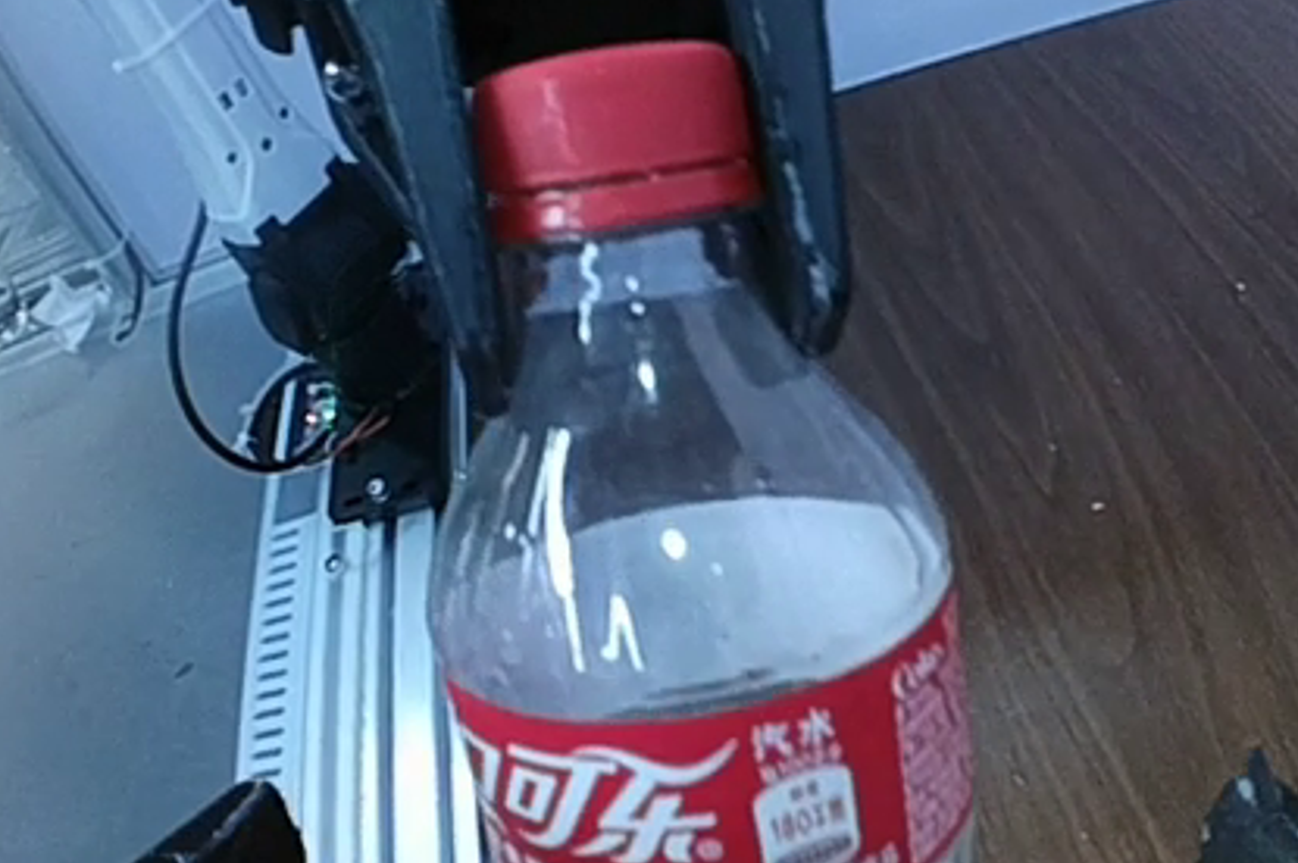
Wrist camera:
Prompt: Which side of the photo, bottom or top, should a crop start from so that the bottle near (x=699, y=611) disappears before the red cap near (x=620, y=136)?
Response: bottom

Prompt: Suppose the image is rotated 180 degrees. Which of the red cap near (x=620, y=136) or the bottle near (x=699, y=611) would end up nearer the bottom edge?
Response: the red cap

